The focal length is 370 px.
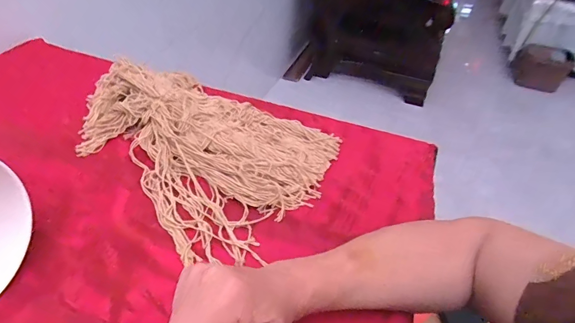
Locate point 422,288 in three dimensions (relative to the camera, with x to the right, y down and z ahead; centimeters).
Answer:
(11.9, 11.2, 32.9)

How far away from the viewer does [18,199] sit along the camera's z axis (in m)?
0.35

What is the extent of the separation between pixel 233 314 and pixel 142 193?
0.887ft

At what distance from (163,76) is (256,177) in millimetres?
245

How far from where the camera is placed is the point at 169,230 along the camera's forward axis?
416 mm

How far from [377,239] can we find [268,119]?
25.4cm

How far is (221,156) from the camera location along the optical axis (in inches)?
19.08

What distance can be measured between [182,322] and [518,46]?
2483 mm

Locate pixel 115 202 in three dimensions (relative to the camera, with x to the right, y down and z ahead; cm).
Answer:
(-20.5, 4.9, 44.6)

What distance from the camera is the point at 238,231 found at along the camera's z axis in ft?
1.36

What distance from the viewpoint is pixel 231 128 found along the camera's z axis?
0.52 m

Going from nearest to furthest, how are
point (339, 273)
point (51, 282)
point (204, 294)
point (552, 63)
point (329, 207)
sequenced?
1. point (204, 294)
2. point (339, 273)
3. point (51, 282)
4. point (329, 207)
5. point (552, 63)

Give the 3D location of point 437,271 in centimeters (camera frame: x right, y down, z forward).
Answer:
(13.2, 9.7, 33.0)

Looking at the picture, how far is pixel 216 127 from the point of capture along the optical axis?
0.52 metres

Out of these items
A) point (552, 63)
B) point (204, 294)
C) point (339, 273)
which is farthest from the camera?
point (552, 63)

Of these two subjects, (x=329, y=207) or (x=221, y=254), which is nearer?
(x=221, y=254)

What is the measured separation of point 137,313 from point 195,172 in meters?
0.18

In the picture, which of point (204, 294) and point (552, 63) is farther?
point (552, 63)

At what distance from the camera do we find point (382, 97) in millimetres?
2207

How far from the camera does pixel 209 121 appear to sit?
0.53 m

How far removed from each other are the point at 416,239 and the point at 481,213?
189.7 cm

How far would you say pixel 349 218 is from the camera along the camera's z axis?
45.0 centimetres
